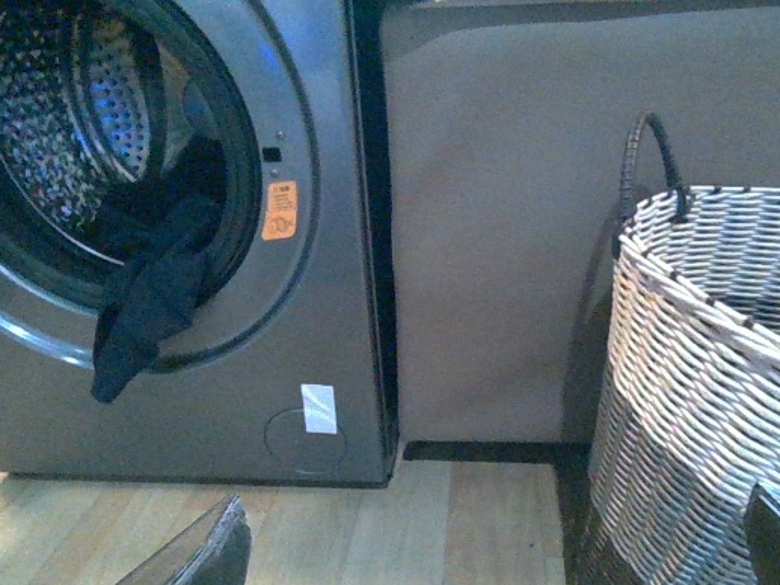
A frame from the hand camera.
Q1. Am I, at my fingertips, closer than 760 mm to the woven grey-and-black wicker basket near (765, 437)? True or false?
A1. true

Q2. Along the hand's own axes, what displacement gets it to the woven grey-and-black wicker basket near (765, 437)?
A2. right 207 mm, then down 164 mm, then forward 239 mm

